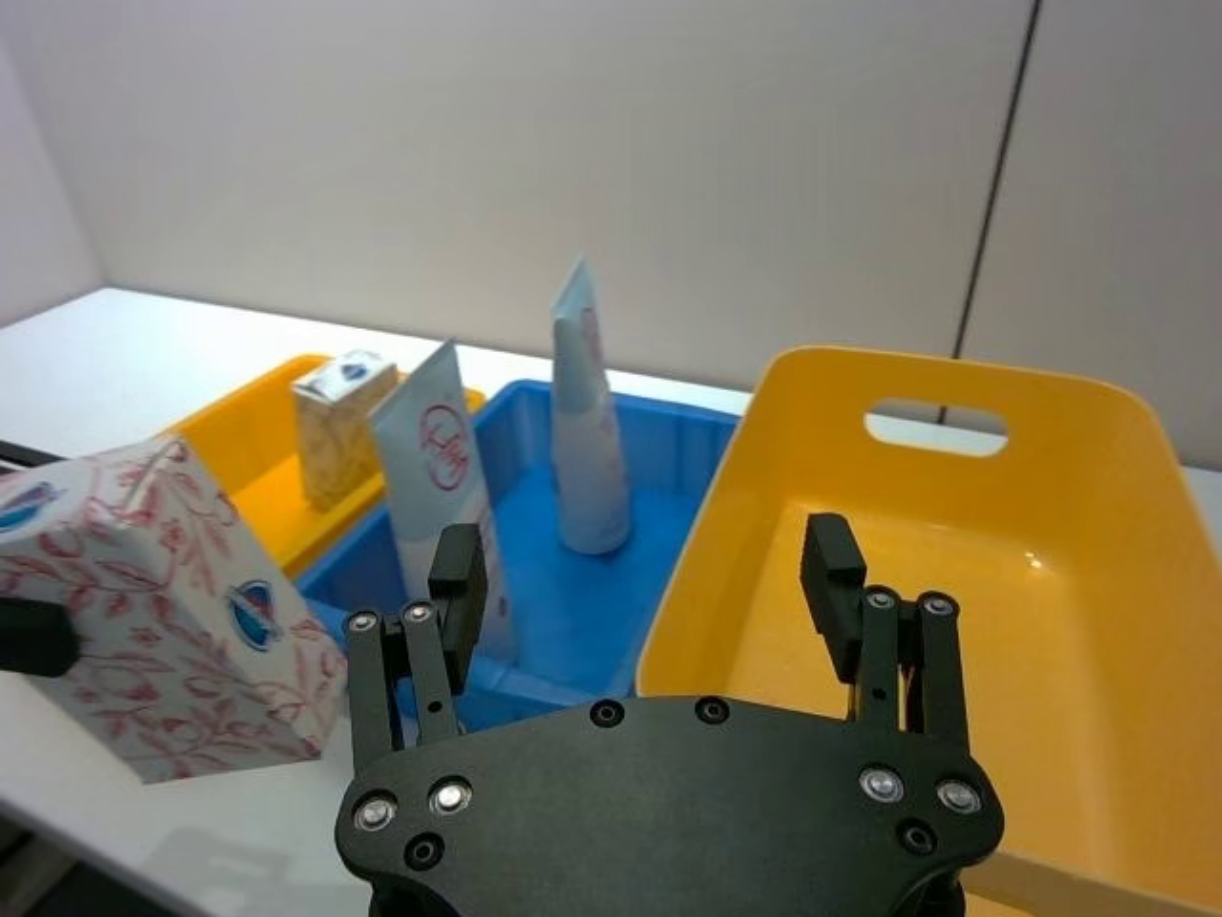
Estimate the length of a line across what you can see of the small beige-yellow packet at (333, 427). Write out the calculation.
Physical size ≈ 10.1 cm
Edges: (313, 504), (355, 349)
Size in pixels = √((355 − 313)² + (504 − 349)²) = 161 px
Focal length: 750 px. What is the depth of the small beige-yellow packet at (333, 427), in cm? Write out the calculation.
Distance = focal length × physical size / size in pixels = 750 × 10.1 / 161 = 47.0 cm
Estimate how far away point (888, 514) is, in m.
0.439
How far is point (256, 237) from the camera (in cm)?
73.4
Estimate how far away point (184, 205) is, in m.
0.751
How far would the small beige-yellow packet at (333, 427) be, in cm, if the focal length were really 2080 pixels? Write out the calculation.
Distance = focal length × physical size / size in pixels = 2080 × 10.1 / 161 = 130.5 cm
